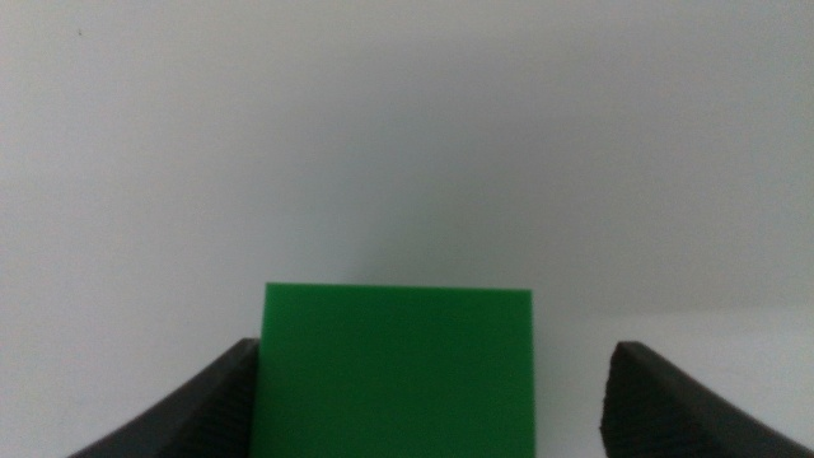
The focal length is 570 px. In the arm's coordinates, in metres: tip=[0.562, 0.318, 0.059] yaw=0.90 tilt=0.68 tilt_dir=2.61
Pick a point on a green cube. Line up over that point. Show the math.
Green cube: at (397, 370)
Where the gripper would land: (439, 381)
Error right in the image ≈ -0.008 m
Error up in the image ≈ 0.002 m
Image right, in the arm's axes = (cos(yaw), sin(yaw)) = (cos(0.90), sin(0.90)) = (0.622, 0.783)
Image up, in the arm's axes = (-sin(yaw), cos(yaw)) = (-0.783, 0.622)
Move = error right × image right + error up × image up = -0.008 × (0.622, 0.783) + 0.002 × (-0.783, 0.622) = (-0.007, -0.005) m
Target = tip + move = (0.562, 0.318) + (-0.007, -0.005) = (0.555, 0.313) m
Distance to move = √((-0.007)² + (-0.005)²) = 0.009 m
Lined up already (within 0.02 m)? 0.009 < 0.02, so yes
